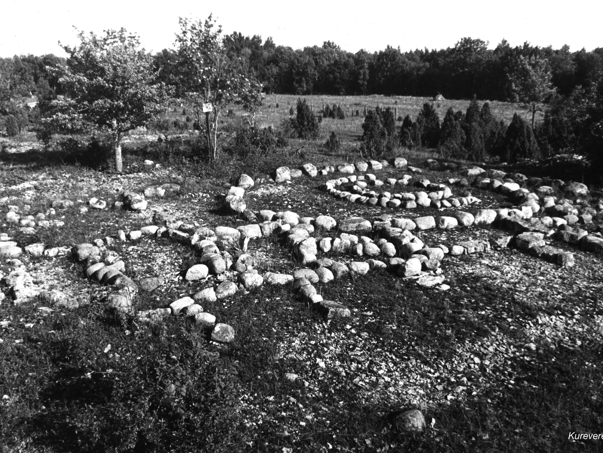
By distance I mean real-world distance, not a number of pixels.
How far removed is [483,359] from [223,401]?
3.19 metres

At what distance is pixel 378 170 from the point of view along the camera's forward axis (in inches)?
557

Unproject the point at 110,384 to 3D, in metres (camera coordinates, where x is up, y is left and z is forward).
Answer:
(-1.63, 1.99, 4.53)

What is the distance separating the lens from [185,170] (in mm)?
12998

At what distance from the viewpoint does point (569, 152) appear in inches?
600

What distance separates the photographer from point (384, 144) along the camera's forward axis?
15.8 meters

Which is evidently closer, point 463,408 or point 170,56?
point 463,408

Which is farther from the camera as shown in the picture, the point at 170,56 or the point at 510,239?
the point at 170,56

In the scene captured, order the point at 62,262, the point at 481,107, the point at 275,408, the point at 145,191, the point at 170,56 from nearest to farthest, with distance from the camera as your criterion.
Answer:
the point at 275,408 → the point at 62,262 → the point at 145,191 → the point at 170,56 → the point at 481,107

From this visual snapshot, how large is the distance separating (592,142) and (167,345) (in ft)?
43.0

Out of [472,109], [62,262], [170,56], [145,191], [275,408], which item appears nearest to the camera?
[275,408]

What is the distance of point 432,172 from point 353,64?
5358 centimetres

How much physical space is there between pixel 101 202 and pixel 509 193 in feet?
33.0

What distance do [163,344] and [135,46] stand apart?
10643mm

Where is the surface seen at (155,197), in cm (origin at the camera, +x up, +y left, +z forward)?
(73, 366, 1103)

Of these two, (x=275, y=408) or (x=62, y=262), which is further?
(x=62, y=262)

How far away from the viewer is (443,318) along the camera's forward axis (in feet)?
20.0

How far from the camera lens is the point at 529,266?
7804mm

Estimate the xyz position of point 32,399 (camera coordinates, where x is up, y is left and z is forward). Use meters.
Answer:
(-1.77, 2.75, 4.42)

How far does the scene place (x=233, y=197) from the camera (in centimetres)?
1007

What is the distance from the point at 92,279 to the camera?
22.5 feet

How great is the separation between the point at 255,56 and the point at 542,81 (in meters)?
56.1

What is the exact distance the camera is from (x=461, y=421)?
14.6ft
